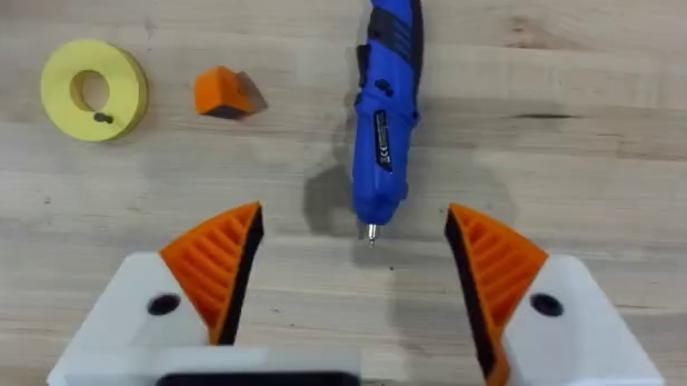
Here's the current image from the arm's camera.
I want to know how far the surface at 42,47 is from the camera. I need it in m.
Roughly 0.370 metres.

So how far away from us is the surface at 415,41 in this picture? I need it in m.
Roughly 0.328 metres.

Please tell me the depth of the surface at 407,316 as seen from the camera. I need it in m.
Roughly 0.395 metres.

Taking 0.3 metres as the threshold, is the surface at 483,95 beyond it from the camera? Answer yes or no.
Yes.

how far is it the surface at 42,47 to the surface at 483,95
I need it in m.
Roughly 0.403 metres.

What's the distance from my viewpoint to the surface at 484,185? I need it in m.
Roughly 0.375 metres.

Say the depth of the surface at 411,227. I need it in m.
Roughly 0.383 metres.

